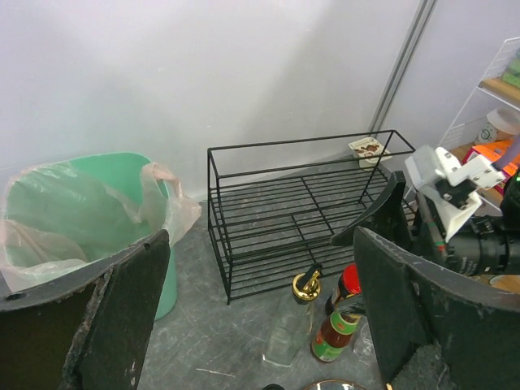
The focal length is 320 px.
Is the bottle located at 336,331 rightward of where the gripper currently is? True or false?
true

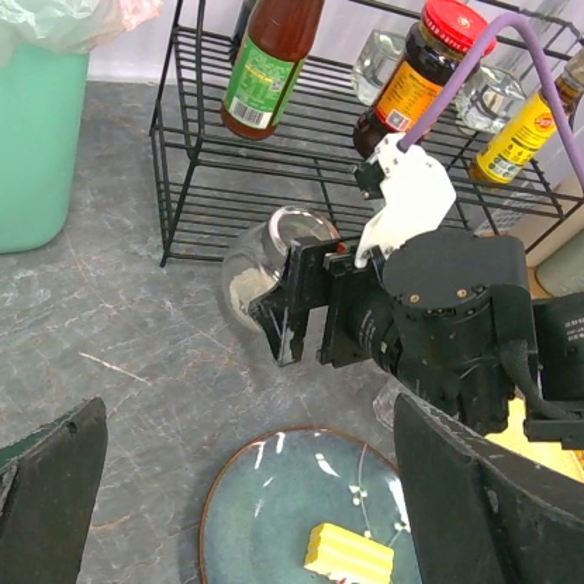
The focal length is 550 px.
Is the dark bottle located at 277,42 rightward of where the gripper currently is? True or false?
true

